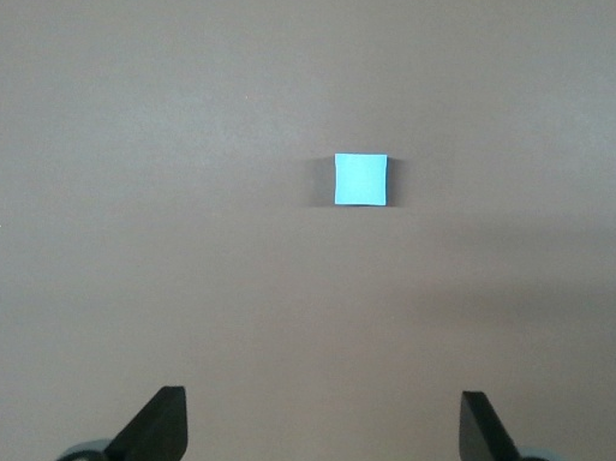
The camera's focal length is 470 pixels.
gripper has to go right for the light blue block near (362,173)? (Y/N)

Y

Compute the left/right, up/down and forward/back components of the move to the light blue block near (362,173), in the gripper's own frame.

right: 2.0 cm, up: 10.8 cm, forward: 39.4 cm

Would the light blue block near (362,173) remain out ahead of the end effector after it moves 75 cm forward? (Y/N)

N

